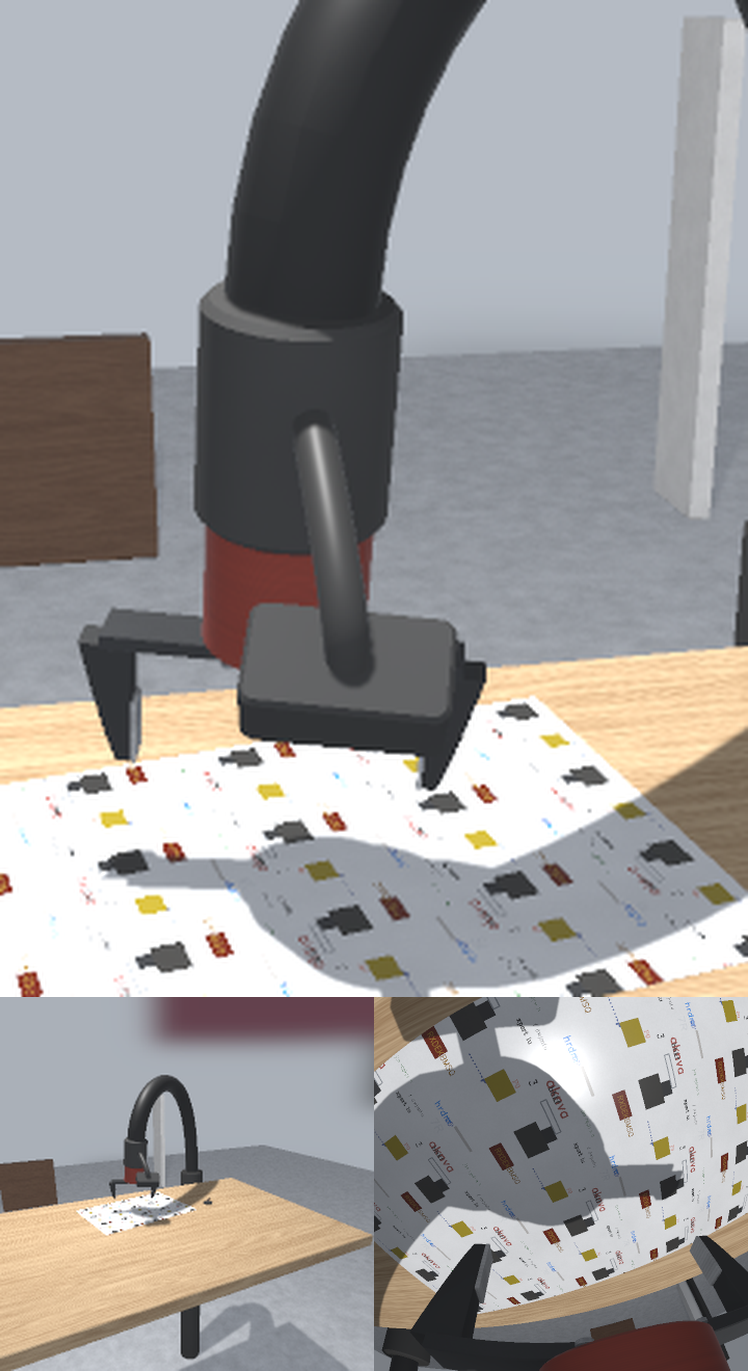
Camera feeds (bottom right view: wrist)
The distance between the lens and point (x=619, y=1217) is 151 millimetres.
In the real scene, point (x=401, y=1158) and point (x=583, y=1060) are separated by 103 millimetres, point to point.
The camera is separated from point (x=423, y=1142) by 105 millimetres.
The depth at point (x=583, y=1060) is 95 millimetres.
